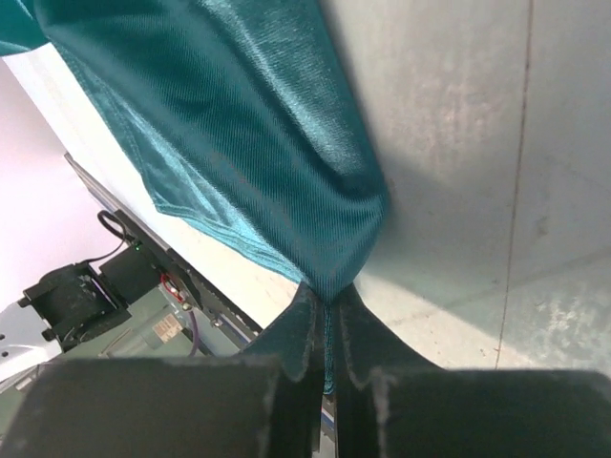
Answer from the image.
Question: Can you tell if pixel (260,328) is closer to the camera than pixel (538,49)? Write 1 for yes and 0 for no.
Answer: 0

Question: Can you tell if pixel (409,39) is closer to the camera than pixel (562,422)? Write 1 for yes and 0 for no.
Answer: 0

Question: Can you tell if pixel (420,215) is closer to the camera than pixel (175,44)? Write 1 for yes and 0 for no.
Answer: 1

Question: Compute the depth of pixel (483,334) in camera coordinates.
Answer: about 116 mm

